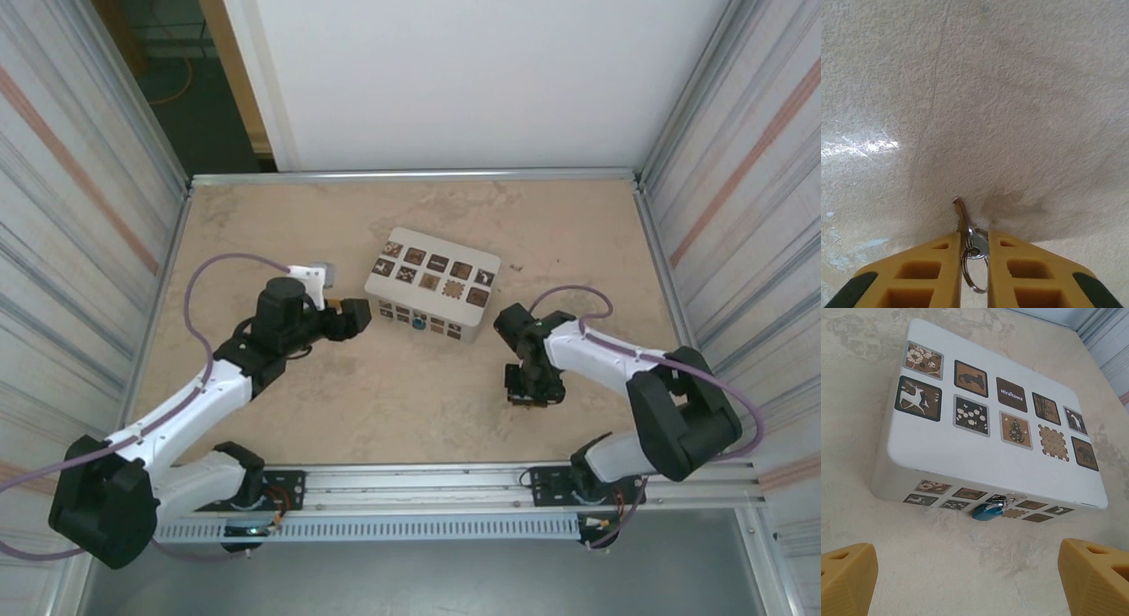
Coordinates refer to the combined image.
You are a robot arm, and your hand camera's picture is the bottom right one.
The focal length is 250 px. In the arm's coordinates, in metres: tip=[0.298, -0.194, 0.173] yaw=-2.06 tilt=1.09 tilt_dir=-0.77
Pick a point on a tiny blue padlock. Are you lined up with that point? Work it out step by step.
Tiny blue padlock: at (986, 510)
Where the gripper would land, going straight down: (879, 587)
Error right in the image: about 0.089 m
Error up in the image: about 0.073 m
Image right, in the arm's axes = (cos(yaw), sin(yaw)) = (cos(-2.06), sin(-2.06)) = (-0.470, -0.883)
Image up, in the arm's axes = (-sin(yaw), cos(yaw)) = (0.883, -0.470)
Move = error right * image right + error up * image up = 0.089 * (-0.470, -0.883) + 0.073 * (0.883, -0.470) = (0.023, -0.113) m
Goal = tip + move = (0.298, -0.194) + (0.023, -0.113) = (0.321, -0.307) m
Distance to move = sqrt(0.023^2 + (-0.113)^2) = 0.115 m
Lined up (within 0.02 m)? 0.115 >= 0.02, so no
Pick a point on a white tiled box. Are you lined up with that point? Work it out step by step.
White tiled box: at (985, 436)
Where the gripper would land, going straight down: (879, 587)
Error right in the image: about 0.056 m
Error up in the image: about 0.120 m
Image right, in the arm's axes = (cos(yaw), sin(yaw)) = (cos(-2.06), sin(-2.06)) = (-0.470, -0.883)
Image up, in the arm's axes = (-sin(yaw), cos(yaw)) = (0.883, -0.470)
Move = error right * image right + error up * image up = 0.056 * (-0.470, -0.883) + 0.120 * (0.883, -0.470) = (0.080, -0.106) m
Goal = tip + move = (0.298, -0.194) + (0.080, -0.106) = (0.378, -0.300) m
Distance to move = sqrt(0.080^2 + (-0.106)^2) = 0.133 m
Lined up (within 0.02 m)? 0.133 >= 0.02, so no
